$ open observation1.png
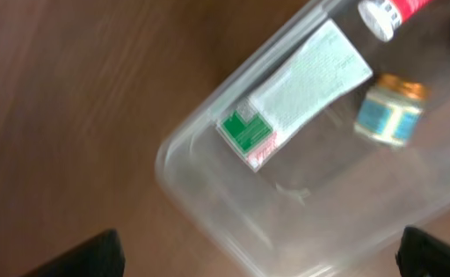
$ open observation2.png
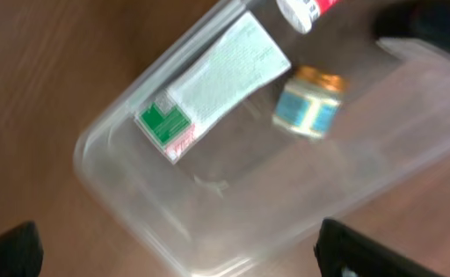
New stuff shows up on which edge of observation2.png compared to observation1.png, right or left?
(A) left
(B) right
(B) right
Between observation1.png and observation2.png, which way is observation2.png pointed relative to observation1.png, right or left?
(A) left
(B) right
(B) right
